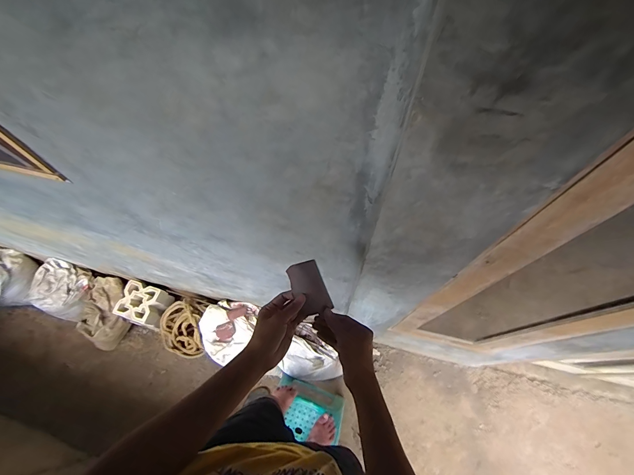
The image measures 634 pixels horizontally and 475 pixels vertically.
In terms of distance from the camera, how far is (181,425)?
0.41 meters

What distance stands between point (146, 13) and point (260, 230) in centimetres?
45.5

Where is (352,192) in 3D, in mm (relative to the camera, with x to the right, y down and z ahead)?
(54, -68, 467)

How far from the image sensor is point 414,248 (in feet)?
1.73

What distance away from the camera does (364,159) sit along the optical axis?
0.39m

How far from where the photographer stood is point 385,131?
342 mm

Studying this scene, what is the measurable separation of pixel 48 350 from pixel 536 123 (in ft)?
7.70

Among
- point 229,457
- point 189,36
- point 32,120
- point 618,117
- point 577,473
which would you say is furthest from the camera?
point 577,473

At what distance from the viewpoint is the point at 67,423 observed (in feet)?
5.23

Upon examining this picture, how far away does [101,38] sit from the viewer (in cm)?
31.5

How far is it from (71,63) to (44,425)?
6.653 ft

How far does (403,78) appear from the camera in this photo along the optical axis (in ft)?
0.93

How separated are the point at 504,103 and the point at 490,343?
1132mm

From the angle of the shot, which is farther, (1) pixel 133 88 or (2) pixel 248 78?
(1) pixel 133 88

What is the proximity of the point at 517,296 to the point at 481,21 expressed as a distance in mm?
2028

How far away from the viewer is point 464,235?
447 mm

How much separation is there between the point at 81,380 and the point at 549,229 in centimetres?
219.0

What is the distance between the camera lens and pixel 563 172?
29.8 centimetres

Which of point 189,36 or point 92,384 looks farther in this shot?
point 92,384

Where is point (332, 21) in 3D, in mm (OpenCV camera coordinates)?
(12, -174, 250)

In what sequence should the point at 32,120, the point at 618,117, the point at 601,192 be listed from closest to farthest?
the point at 618,117 < the point at 601,192 < the point at 32,120

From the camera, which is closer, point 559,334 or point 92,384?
point 559,334

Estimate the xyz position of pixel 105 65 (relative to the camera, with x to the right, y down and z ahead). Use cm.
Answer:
(-23.8, -19.4, 34.9)
